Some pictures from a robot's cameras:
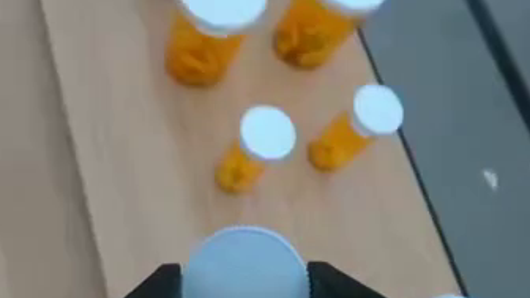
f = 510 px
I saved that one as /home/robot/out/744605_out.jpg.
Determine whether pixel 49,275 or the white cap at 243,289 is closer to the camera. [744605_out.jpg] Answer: white cap at 243,289
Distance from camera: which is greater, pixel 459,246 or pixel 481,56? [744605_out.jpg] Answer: pixel 481,56
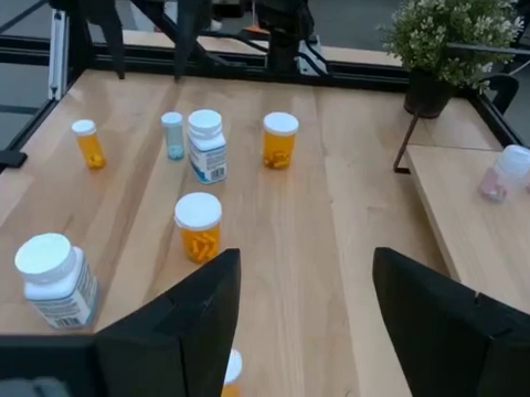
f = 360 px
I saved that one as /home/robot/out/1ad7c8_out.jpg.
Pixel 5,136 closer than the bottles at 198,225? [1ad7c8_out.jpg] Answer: no
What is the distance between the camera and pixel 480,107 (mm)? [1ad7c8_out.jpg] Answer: 633
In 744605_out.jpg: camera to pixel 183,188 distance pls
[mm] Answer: 279
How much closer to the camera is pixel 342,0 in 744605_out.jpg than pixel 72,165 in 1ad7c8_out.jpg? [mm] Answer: 196
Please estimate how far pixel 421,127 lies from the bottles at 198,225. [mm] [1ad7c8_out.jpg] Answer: 443
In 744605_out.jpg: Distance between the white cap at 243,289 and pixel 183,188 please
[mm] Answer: 182
